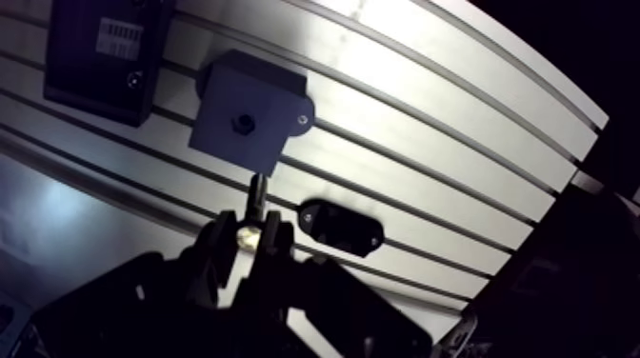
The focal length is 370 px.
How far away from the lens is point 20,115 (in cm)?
33.4

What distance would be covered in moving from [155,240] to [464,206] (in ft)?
1.209

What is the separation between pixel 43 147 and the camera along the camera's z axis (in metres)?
0.358

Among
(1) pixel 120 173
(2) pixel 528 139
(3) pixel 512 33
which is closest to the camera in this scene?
(3) pixel 512 33

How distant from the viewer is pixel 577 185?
146.1 centimetres

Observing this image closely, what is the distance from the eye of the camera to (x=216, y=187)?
38.6 centimetres

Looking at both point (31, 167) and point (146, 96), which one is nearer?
point (146, 96)

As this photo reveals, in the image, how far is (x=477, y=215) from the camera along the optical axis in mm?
406

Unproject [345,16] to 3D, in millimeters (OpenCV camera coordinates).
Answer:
(26, -153, 299)

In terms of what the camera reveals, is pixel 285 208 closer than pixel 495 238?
Yes

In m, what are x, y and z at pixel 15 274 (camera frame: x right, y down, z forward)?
(-0.522, 0.149, 0.461)

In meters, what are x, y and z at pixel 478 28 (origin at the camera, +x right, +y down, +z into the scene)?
(0.153, -0.152, 0.296)

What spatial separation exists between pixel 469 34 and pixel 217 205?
319 mm

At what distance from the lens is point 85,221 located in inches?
15.64

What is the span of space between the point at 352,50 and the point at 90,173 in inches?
12.91

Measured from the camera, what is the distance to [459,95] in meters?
0.332

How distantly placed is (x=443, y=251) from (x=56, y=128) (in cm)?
49.6

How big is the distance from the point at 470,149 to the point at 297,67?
0.650ft

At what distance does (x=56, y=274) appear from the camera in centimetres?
45.4

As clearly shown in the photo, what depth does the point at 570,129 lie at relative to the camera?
0.346m

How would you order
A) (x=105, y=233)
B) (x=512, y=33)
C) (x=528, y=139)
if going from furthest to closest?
(x=105, y=233), (x=528, y=139), (x=512, y=33)

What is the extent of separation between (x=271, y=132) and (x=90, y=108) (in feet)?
0.631

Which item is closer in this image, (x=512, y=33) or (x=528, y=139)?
(x=512, y=33)
